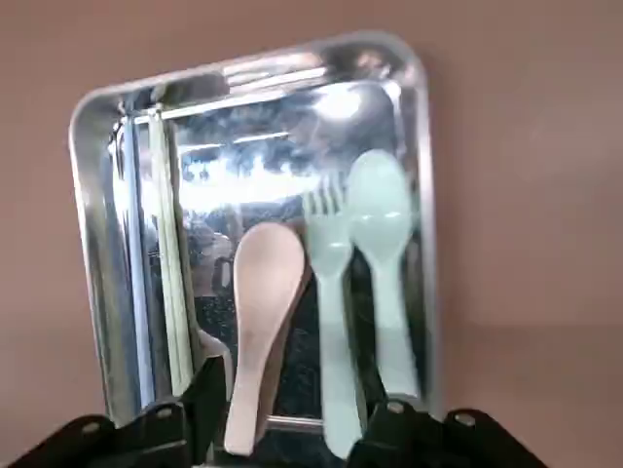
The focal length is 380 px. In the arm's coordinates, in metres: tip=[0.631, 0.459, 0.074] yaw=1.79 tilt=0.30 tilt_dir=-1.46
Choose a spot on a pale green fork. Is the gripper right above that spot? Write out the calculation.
Pale green fork: pixel (334, 331)
Where the gripper would land: (327, 326)
Gap right in the image ~ 0.004 m
Gap up in the image ~ -0.003 m
Image right, in the arm's axes = (cos(yaw), sin(yaw)) = (cos(1.79), sin(1.79)) = (-0.217, 0.976)
Image up, in the arm's axes = (-sin(yaw), cos(yaw)) = (-0.976, -0.217)
Move = gap right * image right + gap up * image up = 0.004 * (-0.217, 0.976) + (-0.003) * (-0.976, -0.217) = (0.002, 0.005) m
New position = tip + move = (0.631, 0.459) + (0.002, 0.005) = (0.633, 0.464) m
Length of the move = sqrt(0.002**2 + 0.005**2) = 0.005 m
Lined up (within 0.02 m)? 0.005 < 0.02, so yes
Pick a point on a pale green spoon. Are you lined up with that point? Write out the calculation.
Pale green spoon: pixel (384, 253)
Where the gripper would land: (327, 326)
Gap right in the image ~ 0.032 m
Gap up in the image ~ 0.041 m
Image right, in the arm's axes = (cos(yaw), sin(yaw)) = (cos(1.79), sin(1.79)) = (-0.217, 0.976)
Image up, in the arm's axes = (-sin(yaw), cos(yaw)) = (-0.976, -0.217)
Move = gap right * image right + gap up * image up = 0.032 * (-0.217, 0.976) + 0.041 * (-0.976, -0.217) = (-0.047, 0.022) m
New position = tip + move = (0.631, 0.459) + (-0.047, 0.022) = (0.584, 0.481) m
Length of the move = sqrt((-0.047)**2 + 0.022**2) = 0.052 m
Lined up (within 0.02 m)? 0.052 >= 0.02, so no
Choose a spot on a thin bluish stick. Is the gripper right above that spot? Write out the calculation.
Thin bluish stick: pixel (137, 268)
Where the gripper would land: (327, 326)
Gap right in the image ~ -0.129 m
Gap up in the image ~ 0.026 m
Image right, in the arm's axes = (cos(yaw), sin(yaw)) = (cos(1.79), sin(1.79)) = (-0.217, 0.976)
Image up, in the arm's axes = (-sin(yaw), cos(yaw)) = (-0.976, -0.217)
Move = gap right * image right + gap up * image up = -0.129 * (-0.217, 0.976) + 0.026 * (-0.976, -0.217) = (0.003, -0.132) m
New position = tip + move = (0.631, 0.459) + (0.003, -0.132) = (0.634, 0.327) m
Length of the move = sqrt(0.003**2 + (-0.132)**2) = 0.132 m
Lined up (within 0.02 m)? 0.132 >= 0.02, so no
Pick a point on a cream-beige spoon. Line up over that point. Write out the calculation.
Cream-beige spoon: pixel (263, 284)
Where the gripper would land: (327, 326)
Gap right in the image ~ -0.027 m
Gap up in the image ~ 0.026 m
Image right, in the arm's axes = (cos(yaw), sin(yaw)) = (cos(1.79), sin(1.79)) = (-0.217, 0.976)
Image up, in the arm's axes = (-sin(yaw), cos(yaw)) = (-0.976, -0.217)
Move = gap right * image right + gap up * image up = -0.027 * (-0.217, 0.976) + 0.026 * (-0.976, -0.217) = (-0.020, -0.032) m
New position = tip + move = (0.631, 0.459) + (-0.020, -0.032) = (0.611, 0.427) m
Length of the move = sqrt((-0.020)**2 + (-0.032)**2) = 0.038 m
Already lined up (within 0.02 m)? 0.038 >= 0.02, so no
